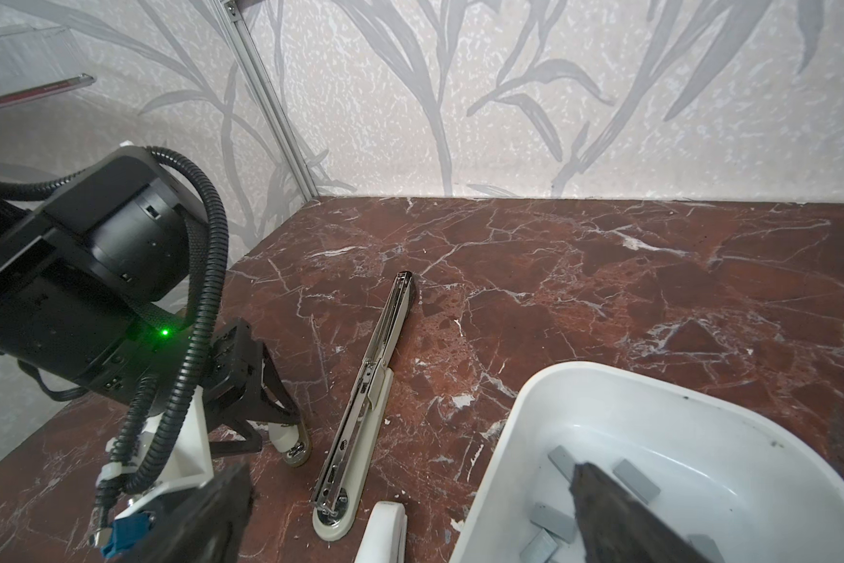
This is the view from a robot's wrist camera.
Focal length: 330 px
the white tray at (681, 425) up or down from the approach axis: down
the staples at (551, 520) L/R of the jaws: right
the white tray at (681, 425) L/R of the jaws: right
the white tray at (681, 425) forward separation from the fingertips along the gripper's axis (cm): 9.6
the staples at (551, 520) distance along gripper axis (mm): 75
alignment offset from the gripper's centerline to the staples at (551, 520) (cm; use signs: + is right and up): 10.5, -15.2
